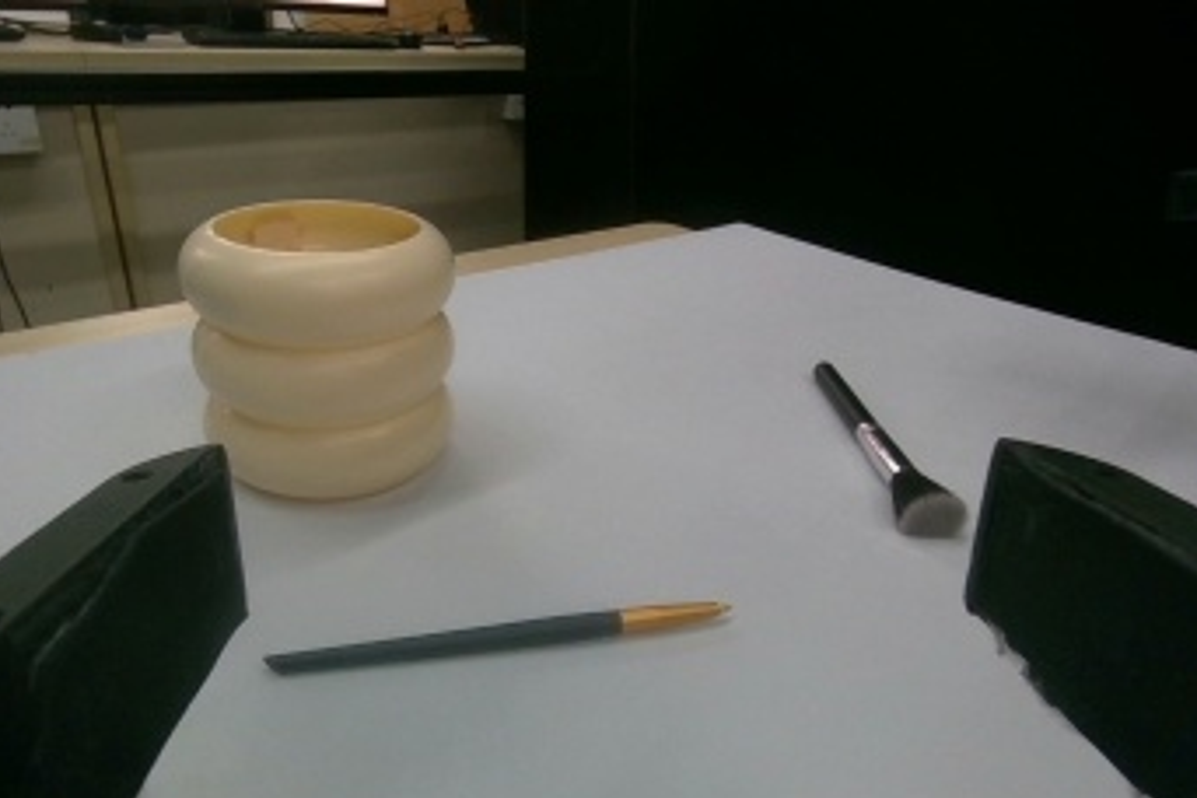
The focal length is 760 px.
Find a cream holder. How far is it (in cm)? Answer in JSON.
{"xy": [313, 278], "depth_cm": 25.5}
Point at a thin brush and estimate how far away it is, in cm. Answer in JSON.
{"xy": [929, 505], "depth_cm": 30.0}
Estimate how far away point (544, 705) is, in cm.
22.0
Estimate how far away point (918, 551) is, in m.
0.29
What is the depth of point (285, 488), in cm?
29.1
